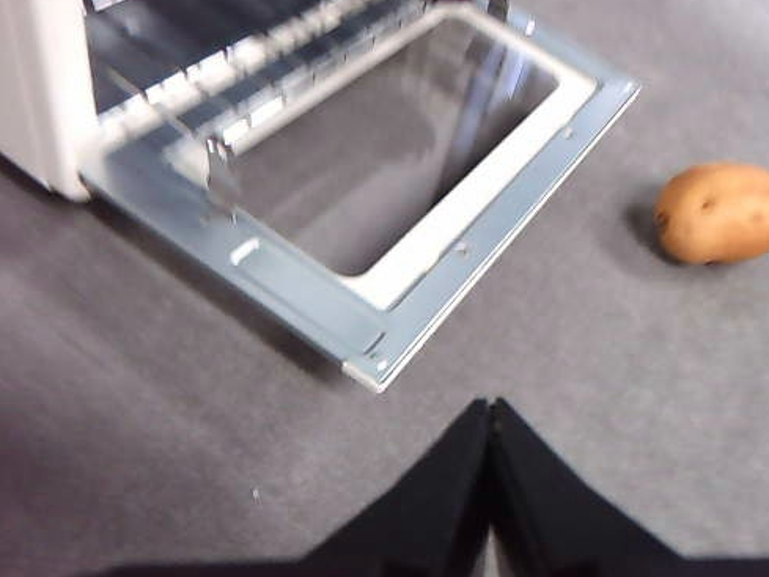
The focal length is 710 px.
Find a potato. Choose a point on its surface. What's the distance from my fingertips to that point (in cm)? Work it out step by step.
Where the fingertips would meet: pixel (494, 450), depth ≈ 12.3 cm
Potato: pixel (719, 211), depth ≈ 41.8 cm
Ahead = object depth − fingertip depth = 41.8 − 12.3 = 29.5 cm
Right of the fingertips ≈ 13.4 cm
Down from the fingertips ≈ -6.9 cm
Total distance = √(ahead² + right² + down²) = √(29.5² + 13.4² + (-6.9)²) = 33.1 cm
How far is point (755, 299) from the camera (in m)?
0.46
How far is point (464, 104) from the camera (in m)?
0.47
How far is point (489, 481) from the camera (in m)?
0.11
